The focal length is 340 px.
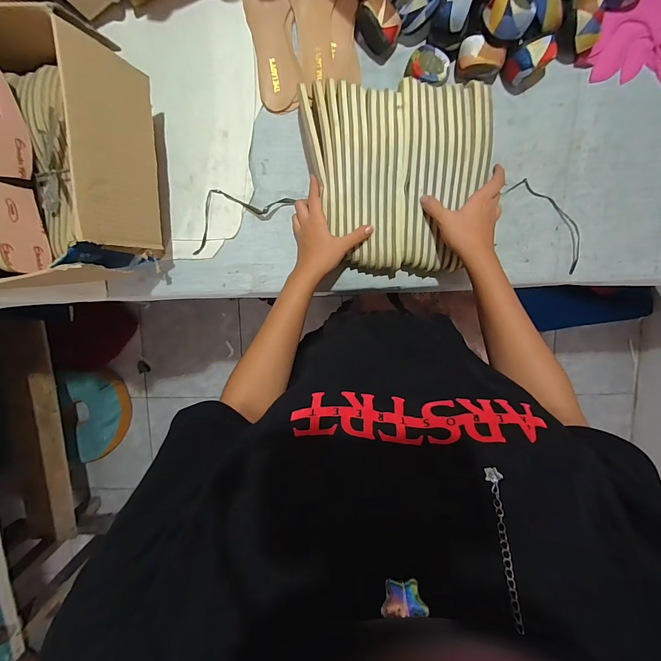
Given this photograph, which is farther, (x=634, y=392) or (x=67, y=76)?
(x=634, y=392)

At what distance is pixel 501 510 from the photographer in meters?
0.17

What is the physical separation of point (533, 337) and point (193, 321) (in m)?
1.22

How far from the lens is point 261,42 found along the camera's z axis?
49.6 centimetres

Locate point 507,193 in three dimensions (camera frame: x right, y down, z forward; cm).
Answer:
(27.5, -21.4, 52.5)

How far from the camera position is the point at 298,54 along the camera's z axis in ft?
1.64

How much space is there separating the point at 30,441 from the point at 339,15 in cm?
145.8

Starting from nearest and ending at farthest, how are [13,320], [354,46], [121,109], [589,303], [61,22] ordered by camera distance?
[61,22], [121,109], [354,46], [13,320], [589,303]

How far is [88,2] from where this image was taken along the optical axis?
47.4 centimetres

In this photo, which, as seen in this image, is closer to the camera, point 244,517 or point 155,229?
point 244,517

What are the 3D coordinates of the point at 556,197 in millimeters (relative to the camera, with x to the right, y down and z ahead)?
(341, -200, 510)

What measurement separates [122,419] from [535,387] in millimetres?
1450

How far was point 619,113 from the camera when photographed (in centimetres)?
49.3

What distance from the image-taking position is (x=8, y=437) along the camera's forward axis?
1094 millimetres

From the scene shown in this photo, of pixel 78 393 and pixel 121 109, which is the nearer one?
pixel 121 109

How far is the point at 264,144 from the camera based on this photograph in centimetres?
52.1

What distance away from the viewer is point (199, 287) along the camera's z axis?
55.3 cm

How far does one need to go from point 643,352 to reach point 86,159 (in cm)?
162.4

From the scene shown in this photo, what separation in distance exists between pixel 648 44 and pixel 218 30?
0.61 metres

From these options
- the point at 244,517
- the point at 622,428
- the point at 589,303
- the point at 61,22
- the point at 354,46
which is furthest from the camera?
the point at 622,428

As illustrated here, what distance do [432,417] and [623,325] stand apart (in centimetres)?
141.3

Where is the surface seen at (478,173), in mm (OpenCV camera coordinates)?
(196, -207, 447)

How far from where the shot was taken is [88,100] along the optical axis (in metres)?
0.38
